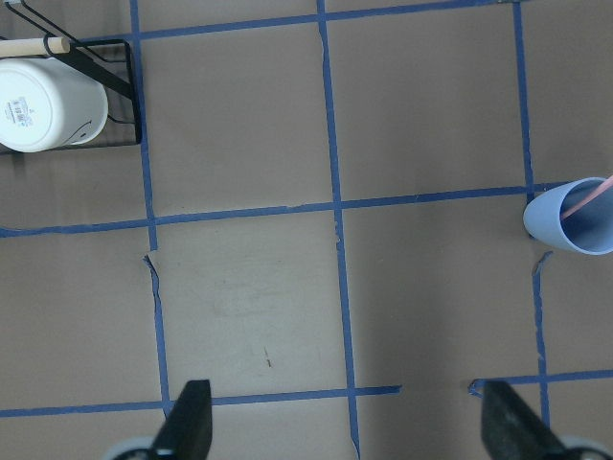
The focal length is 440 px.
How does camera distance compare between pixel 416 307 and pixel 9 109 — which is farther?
pixel 416 307

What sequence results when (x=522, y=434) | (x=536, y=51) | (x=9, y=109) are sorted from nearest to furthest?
(x=522, y=434) < (x=9, y=109) < (x=536, y=51)

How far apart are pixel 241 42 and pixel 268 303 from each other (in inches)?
13.13

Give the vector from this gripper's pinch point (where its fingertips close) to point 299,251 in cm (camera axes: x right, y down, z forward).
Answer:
(-2.5, -3.2, 40.5)

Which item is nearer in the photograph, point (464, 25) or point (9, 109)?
point (9, 109)

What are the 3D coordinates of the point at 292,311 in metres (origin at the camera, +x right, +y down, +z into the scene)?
(-0.021, 0.102, 0.566)

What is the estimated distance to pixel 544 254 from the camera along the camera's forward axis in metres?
0.553

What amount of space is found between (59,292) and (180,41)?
36.0 cm

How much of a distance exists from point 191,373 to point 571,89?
59.7cm

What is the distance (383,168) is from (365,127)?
5.6cm

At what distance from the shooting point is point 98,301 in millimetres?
576

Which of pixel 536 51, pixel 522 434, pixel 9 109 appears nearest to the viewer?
pixel 522 434

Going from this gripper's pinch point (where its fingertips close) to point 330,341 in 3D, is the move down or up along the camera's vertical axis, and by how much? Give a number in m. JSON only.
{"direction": "down", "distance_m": 0.082}

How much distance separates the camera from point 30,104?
0.414 metres

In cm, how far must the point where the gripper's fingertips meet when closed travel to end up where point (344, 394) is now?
43.2

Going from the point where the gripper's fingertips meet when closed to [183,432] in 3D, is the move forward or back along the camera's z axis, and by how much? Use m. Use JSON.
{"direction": "back", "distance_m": 0.045}

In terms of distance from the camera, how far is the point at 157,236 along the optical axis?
0.572 meters

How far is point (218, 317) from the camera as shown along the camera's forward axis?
57.0cm

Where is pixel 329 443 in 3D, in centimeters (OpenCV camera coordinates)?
(2.5, 26.9, 56.6)

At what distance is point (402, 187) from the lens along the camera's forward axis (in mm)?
559

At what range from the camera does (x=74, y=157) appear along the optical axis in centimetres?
57.5

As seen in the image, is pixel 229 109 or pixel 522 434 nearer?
pixel 522 434

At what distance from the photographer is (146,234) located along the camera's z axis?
572 millimetres

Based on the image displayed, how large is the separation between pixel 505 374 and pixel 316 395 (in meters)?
0.238

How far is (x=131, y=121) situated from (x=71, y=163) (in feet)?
0.320

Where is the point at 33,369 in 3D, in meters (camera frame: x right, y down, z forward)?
(-0.362, 0.180, 0.580)

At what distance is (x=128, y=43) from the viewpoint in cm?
56.7
